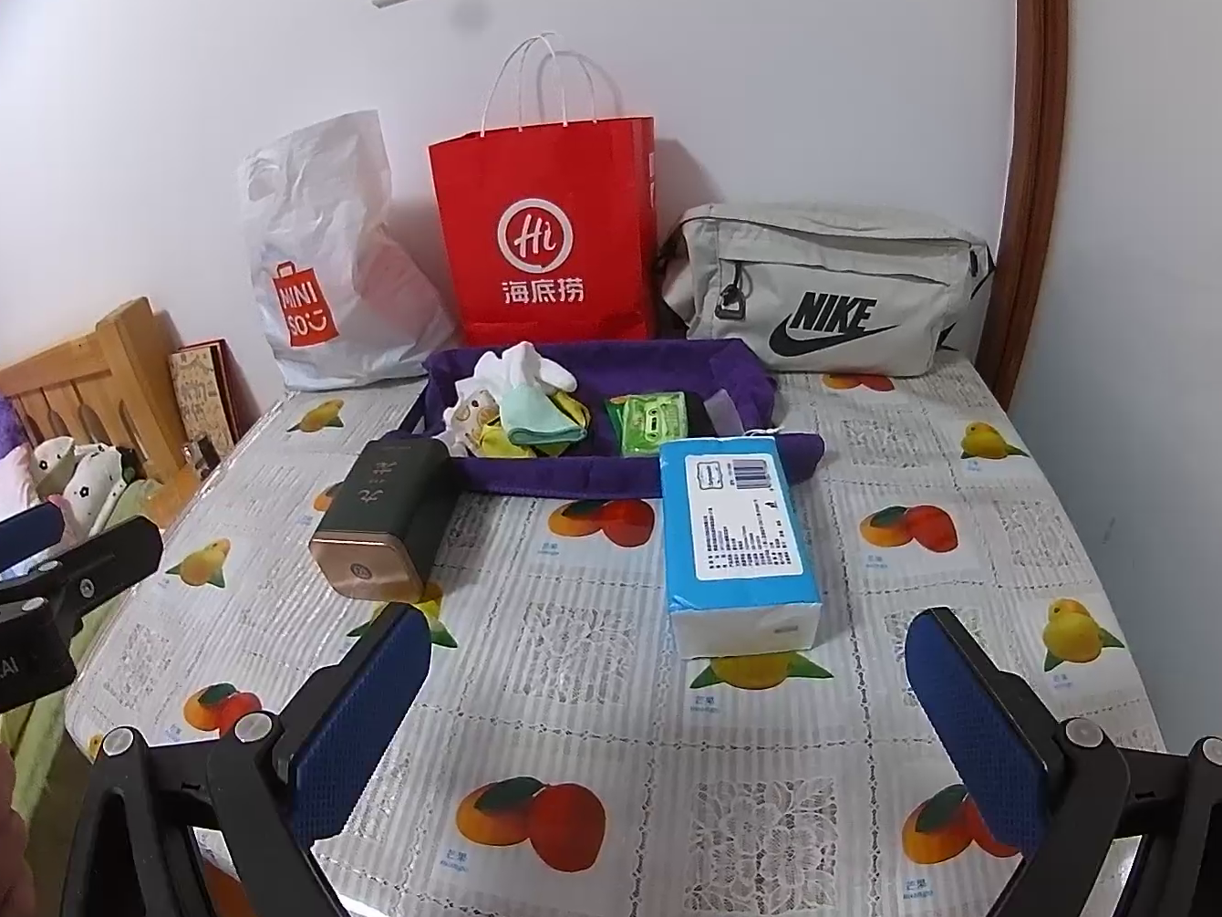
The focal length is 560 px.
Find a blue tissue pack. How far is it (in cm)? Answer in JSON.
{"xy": [740, 586], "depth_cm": 31.6}
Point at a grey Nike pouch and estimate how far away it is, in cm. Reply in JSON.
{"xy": [857, 289], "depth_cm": 56.5}
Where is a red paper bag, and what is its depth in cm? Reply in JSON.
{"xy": [548, 215], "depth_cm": 55.0}
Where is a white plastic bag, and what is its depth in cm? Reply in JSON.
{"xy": [350, 314], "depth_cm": 53.7}
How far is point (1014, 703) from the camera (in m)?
0.071
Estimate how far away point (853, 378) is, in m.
0.614
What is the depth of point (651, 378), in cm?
60.4
